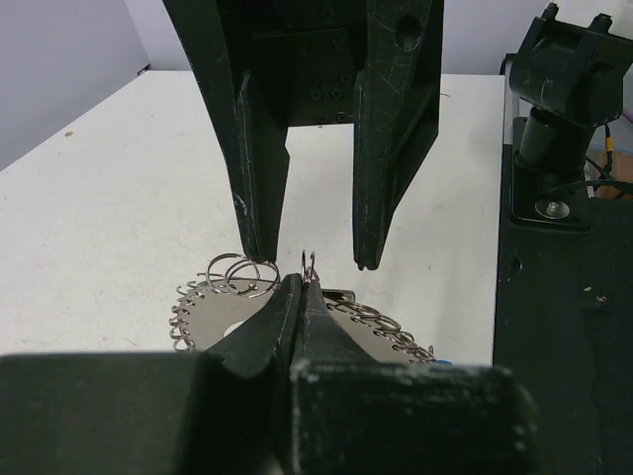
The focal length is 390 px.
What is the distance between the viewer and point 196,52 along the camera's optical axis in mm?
132

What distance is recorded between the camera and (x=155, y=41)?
0.84m

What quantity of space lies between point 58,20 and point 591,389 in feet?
2.97

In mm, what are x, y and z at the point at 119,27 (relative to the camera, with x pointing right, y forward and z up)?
(-404, 794, 443)

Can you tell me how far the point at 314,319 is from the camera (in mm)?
100

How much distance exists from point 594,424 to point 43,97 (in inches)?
33.92

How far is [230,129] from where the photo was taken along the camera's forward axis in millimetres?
142

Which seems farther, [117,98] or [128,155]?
[117,98]

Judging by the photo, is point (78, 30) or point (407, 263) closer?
point (407, 263)

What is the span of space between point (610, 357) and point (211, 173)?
1.486ft

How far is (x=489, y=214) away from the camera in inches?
15.50

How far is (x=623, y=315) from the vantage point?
296 mm

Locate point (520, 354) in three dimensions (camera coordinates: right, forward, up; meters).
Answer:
(0.153, 0.285, -0.083)

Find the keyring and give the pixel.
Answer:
(245, 291)

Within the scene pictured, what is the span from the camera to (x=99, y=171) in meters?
0.55

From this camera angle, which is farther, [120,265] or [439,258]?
[120,265]

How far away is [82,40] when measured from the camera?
72.2 cm

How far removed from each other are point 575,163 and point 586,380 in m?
0.23
